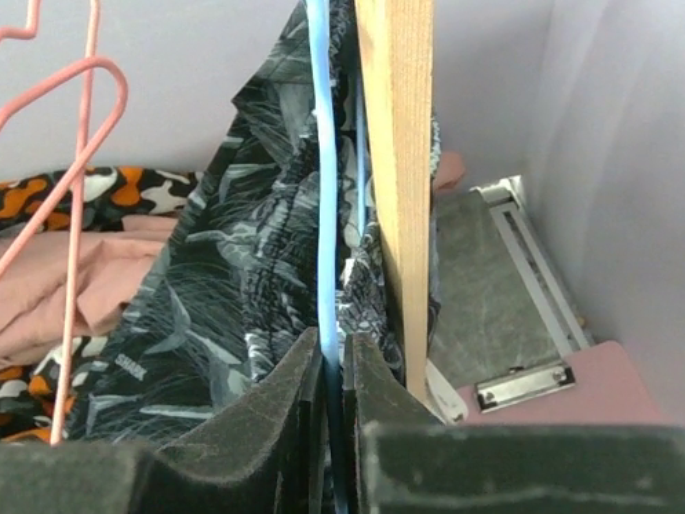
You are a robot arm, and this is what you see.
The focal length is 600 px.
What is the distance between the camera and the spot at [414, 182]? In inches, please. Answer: 6.8 in
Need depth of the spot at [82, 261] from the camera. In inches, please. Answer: 21.1 in
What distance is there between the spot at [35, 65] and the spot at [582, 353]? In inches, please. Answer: 21.7 in
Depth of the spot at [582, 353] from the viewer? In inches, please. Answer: 22.9 in
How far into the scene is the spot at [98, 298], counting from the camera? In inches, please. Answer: 20.3 in
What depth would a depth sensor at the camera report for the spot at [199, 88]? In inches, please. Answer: 21.2 in
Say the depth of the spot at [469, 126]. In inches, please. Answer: 25.2 in
